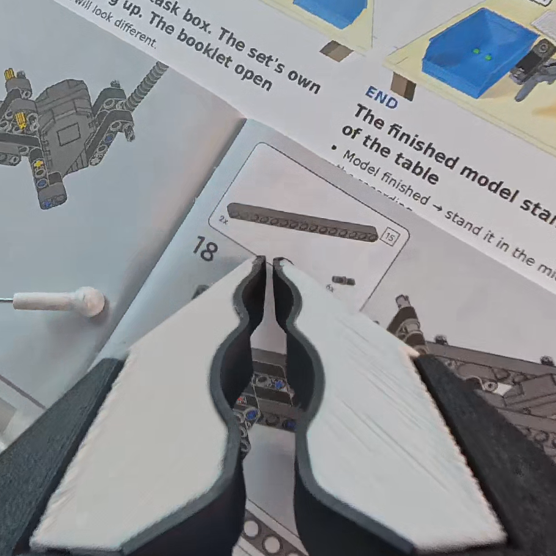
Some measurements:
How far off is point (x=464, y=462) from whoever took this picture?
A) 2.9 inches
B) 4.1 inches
A)

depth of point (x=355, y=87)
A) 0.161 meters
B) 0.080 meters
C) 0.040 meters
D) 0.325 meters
A)

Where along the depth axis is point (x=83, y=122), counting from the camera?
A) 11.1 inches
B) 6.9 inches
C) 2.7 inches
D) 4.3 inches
B)

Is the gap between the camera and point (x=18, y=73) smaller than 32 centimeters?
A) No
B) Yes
B)

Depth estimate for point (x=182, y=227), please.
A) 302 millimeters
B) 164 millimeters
B)

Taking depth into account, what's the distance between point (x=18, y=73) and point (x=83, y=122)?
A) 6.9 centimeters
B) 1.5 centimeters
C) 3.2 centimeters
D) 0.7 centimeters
C)

